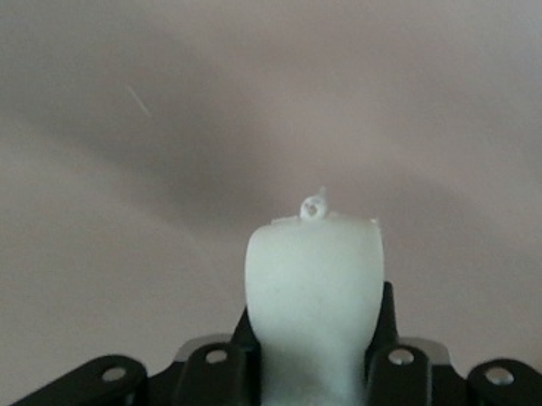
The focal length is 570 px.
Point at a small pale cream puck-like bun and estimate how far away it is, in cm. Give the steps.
Location: (312, 262)
Edge pixels: (254, 329), (373, 329)
Span in pixels = 373 - 254 = 119 px
Physical span ~ 2.7 cm
Distance from the camera = focal length * physical span / span in pixels = 570 * 2.7 / 119 = 12.9 cm
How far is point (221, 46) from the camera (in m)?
0.202
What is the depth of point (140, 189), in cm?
22.0
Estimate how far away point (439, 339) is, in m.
0.257
